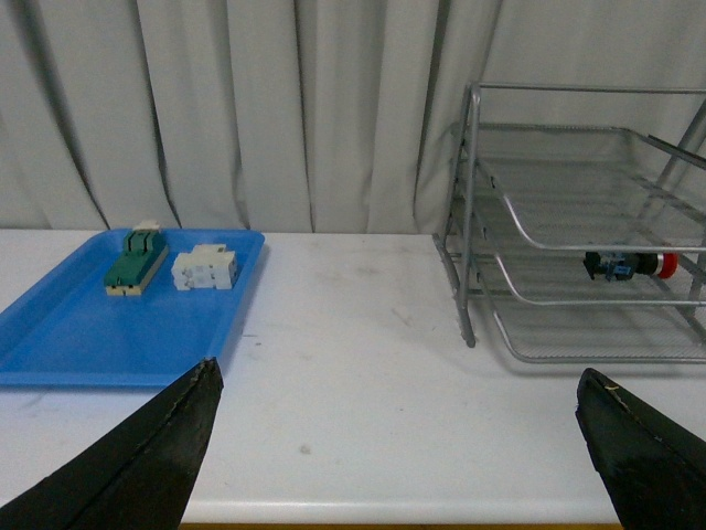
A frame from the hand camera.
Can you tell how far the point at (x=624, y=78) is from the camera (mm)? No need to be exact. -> 599 millimeters
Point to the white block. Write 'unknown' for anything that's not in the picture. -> (x=206, y=268)
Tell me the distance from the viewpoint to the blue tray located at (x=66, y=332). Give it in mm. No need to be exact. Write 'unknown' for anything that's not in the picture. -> 523 millimeters
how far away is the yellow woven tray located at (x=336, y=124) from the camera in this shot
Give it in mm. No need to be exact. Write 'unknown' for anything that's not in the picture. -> unknown
